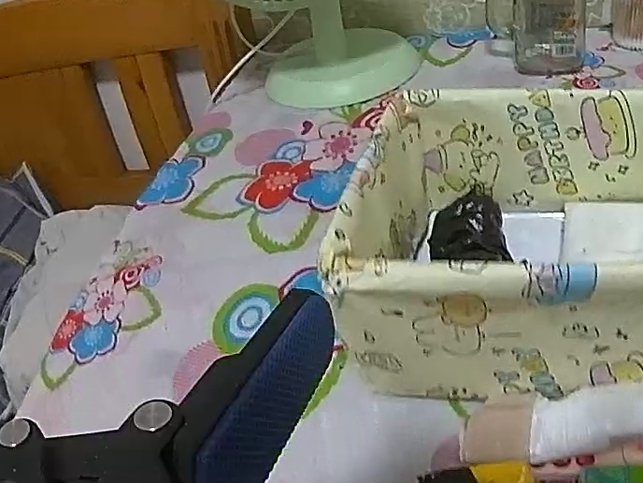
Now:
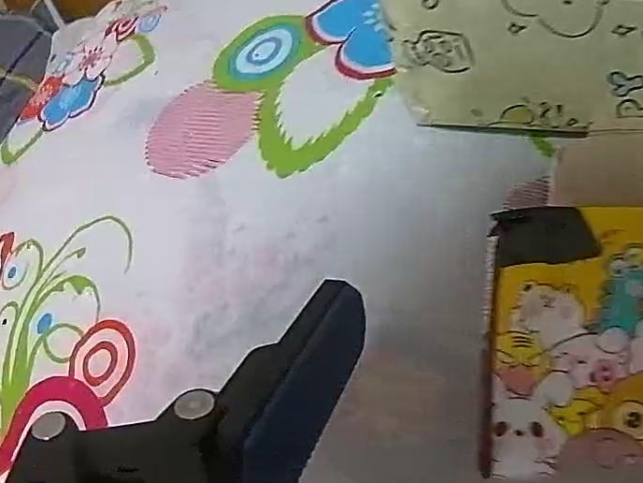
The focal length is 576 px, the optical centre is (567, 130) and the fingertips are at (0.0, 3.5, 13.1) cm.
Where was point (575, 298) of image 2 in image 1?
out of view
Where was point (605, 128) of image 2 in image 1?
[495, 404]
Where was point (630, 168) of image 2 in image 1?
[511, 434]
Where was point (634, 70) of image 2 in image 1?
[510, 370]
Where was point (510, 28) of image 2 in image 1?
[423, 352]
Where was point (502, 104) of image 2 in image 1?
[426, 387]
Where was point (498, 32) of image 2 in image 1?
[415, 353]
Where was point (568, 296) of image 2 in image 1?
out of view
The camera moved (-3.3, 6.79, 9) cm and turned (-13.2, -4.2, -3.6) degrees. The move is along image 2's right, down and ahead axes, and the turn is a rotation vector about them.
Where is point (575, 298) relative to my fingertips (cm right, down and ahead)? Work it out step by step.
Same point in image 1: out of view, so can't triangulate
Depth: about 13.4 cm
Right of the camera = (x - centre x) * depth / focal length = (575 - 567) * 13.4 / 576 = 0.2 cm
Down from the camera = (y - centre y) * depth / focal length = (298 - 130) * 13.4 / 576 = 3.9 cm
Offset = (right, down, depth) - fingertips = (0.2, 3.9, 13.4) - (0.0, 3.5, 13.1) = (0.2, 0.4, 0.3) cm
Between the fingers? yes
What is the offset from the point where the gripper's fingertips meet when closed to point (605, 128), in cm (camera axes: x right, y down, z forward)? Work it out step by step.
Same point in image 1: (495, 404)
Lens distortion: too large to triangulate
Depth: about 18.7 cm
Right of the camera = (x - centre x) * depth / focal length = (605 - 567) * 18.7 / 576 = 1.2 cm
Down from the camera = (y - centre y) * depth / focal length = (128 - 130) * 18.7 / 576 = -0.1 cm
Offset = (right, down, depth) - fingertips = (1.2, -0.1, 18.7) - (0.0, 3.5, 13.1) = (1.2, -3.6, 5.6) cm
Between the fingers? no
